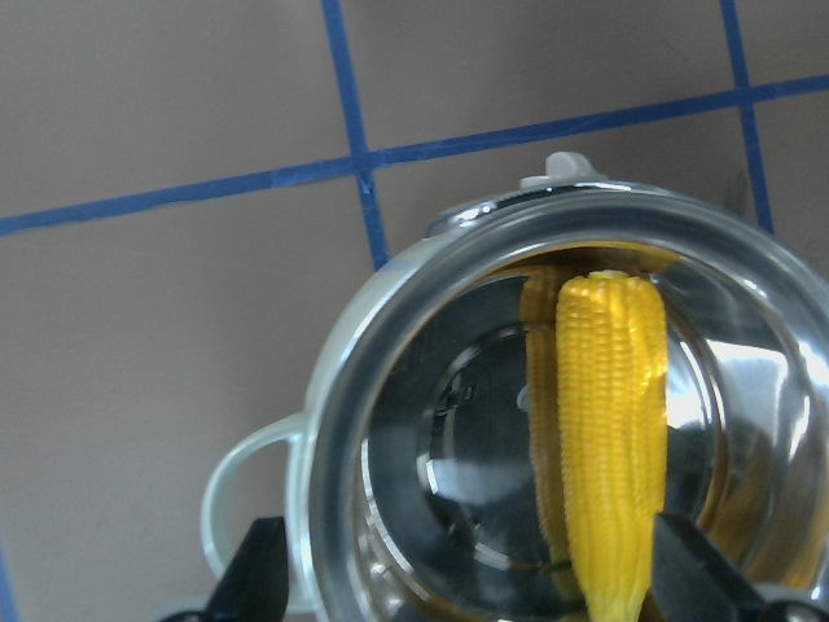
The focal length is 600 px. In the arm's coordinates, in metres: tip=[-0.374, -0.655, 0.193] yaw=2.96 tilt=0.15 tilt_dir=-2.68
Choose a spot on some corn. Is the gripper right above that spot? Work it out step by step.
Corn: at (612, 333)
Spot straight below the gripper: (408, 423)
Offset right in the image ≈ 0.086 m
Offset up in the image ≈ 0.045 m
Image right, in the arm's axes = (cos(yaw), sin(yaw)) = (cos(2.96), sin(2.96)) = (-0.984, 0.181)
Image up, in the arm's axes = (-sin(yaw), cos(yaw)) = (-0.181, -0.984)
Move = offset right × image right + offset up × image up = 0.086 × (-0.984, 0.181) + 0.045 × (-0.181, -0.984) = (-0.093, -0.029) m
Target = tip + move = (-0.374, -0.655) + (-0.093, -0.029) = (-0.467, -0.684) m
Length of the move = √((-0.093)² + (-0.029)²) = 0.097 m
Lined up (within 0.02 m)? 0.097 ≥ 0.02, so no
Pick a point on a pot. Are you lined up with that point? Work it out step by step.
Pot: at (409, 502)
Spot straight below the gripper: (408, 423)
Offset right in the image ≈ 0.001 m
Offset up in the image ≈ -0.042 m
Image right, in the arm's axes = (cos(yaw), sin(yaw)) = (cos(2.96), sin(2.96)) = (-0.984, 0.181)
Image up, in the arm's axes = (-sin(yaw), cos(yaw)) = (-0.181, -0.984)
Move = offset right × image right + offset up × image up = 0.001 × (-0.984, 0.181) + (-0.042) × (-0.181, -0.984) = (0.007, 0.042) m
Target = tip + move = (-0.374, -0.655) + (0.007, 0.042) = (-0.367, -0.613) m
Length of the move = √(0.007² + 0.042²) = 0.043 m
Lined up (within 0.02 m)? 0.043 ≥ 0.02, so no
